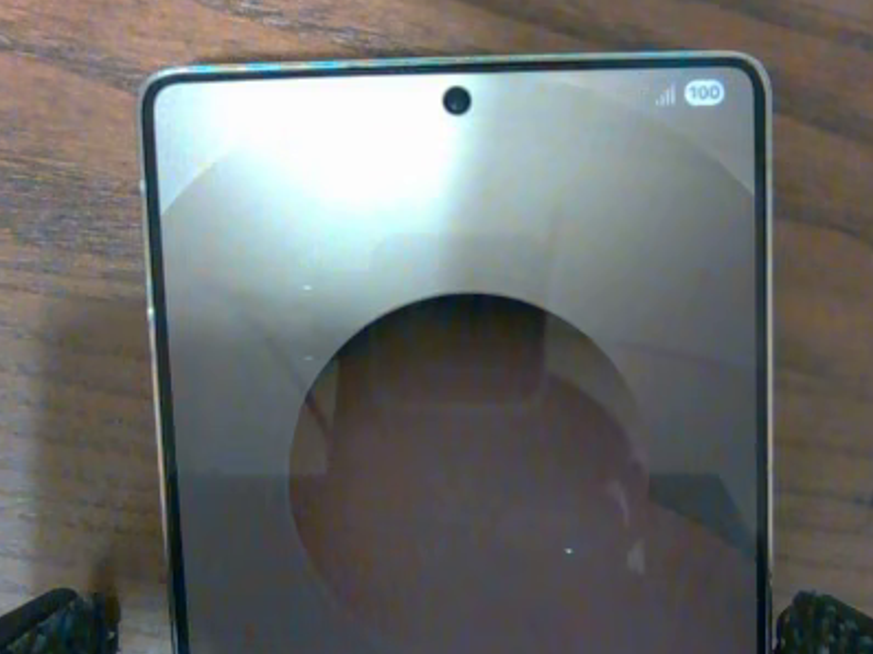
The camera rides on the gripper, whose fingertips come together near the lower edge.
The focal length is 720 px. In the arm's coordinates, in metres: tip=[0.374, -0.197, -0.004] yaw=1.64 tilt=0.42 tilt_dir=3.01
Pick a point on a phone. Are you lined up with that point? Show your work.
Phone: at (457, 426)
Going straight down, the gripper lands at: (437, 634)
Error right in the picture ≈ 0.002 m
Error up in the picture ≈ 0.029 m
Picture right, in the arm's axes = (cos(yaw), sin(yaw)) = (cos(1.64), sin(1.64)) = (-0.069, 0.998)
Picture up, in the arm's axes = (-sin(yaw), cos(yaw)) = (-0.998, -0.069)
Move = error right × picture right + error up × picture up = 0.002 × (-0.069, 0.998) + 0.029 × (-0.998, -0.069) = (-0.029, 0.000) m
Target = tip + move = (0.374, -0.197) + (-0.029, 0.000) = (0.345, -0.197) m
Distance to move = √((-0.029)² + 0.000²) = 0.029 m
Lined up (within 0.02 m)? 0.029 ≥ 0.02, so no
